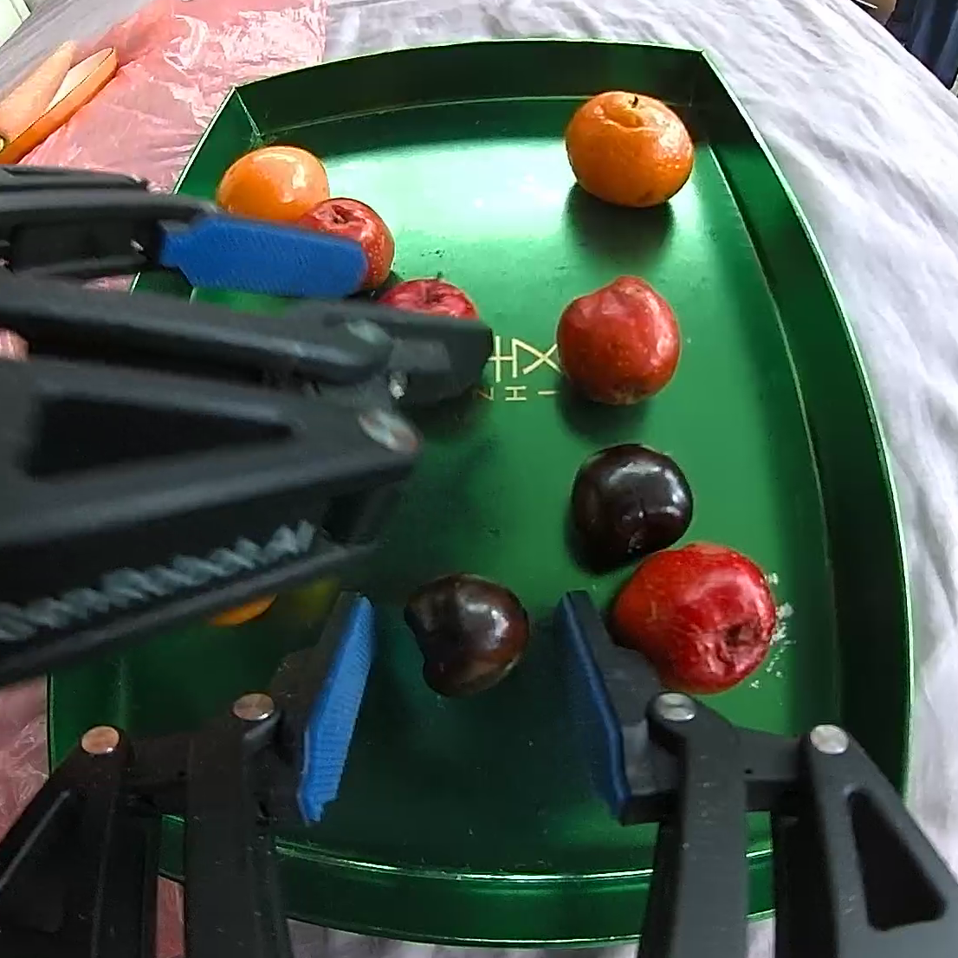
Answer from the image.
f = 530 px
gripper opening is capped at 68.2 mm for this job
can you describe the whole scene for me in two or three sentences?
a shiny green tray with several pieces of fruit in it sits on a table with a pale wrinkled cloth and some pink plastic sheeting. the fruit is a mix of orange, red and very dark pieces. a black gripper with blue pads reaches in from the bottom, and another black arm comes in from the left and blocks part of the view.

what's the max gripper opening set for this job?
68.2 mm

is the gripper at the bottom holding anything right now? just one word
nothing

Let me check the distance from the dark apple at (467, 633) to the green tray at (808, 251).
approx. 14 cm

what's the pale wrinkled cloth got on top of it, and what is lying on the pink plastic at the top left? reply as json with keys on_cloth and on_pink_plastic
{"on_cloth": "green tray", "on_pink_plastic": "long orange pieces that look like carrot"}

